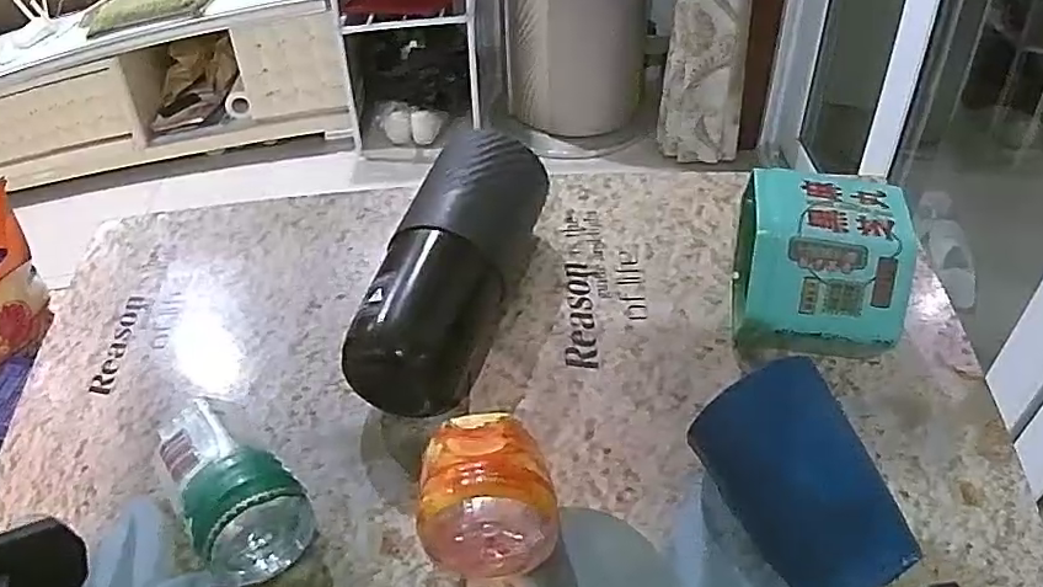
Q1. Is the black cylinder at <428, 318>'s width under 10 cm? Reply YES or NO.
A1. YES

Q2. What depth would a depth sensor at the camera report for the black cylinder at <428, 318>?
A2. approximately 37.8 cm

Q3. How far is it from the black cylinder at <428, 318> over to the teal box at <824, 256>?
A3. approximately 20.6 cm

